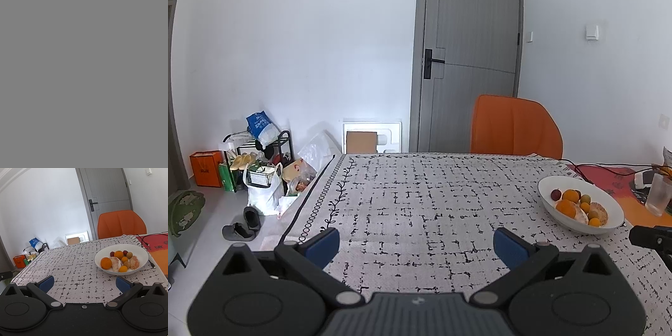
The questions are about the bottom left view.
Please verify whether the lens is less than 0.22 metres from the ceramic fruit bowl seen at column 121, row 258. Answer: No
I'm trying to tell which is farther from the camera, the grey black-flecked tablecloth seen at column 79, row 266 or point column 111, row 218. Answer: point column 111, row 218
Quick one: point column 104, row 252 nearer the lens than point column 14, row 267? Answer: Yes
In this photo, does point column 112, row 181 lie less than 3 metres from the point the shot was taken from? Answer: Yes
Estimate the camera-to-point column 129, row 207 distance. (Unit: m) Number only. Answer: 1.54
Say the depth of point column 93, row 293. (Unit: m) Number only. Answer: 0.26
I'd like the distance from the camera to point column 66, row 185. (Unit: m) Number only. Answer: 1.49
